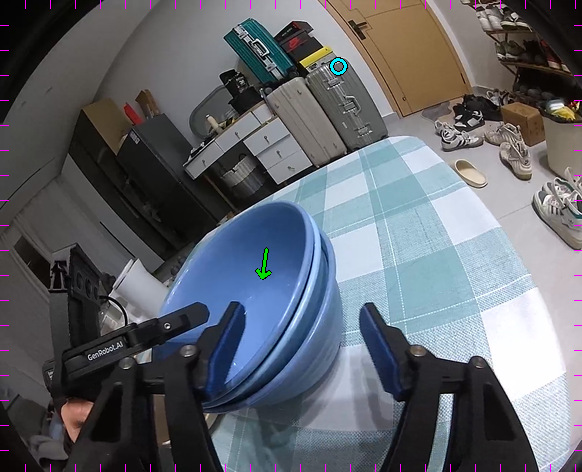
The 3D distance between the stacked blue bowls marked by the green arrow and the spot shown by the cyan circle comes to 1.746 meters.
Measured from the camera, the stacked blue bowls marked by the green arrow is 0.222 meters away.
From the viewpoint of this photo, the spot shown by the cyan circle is 1.301 meters away.
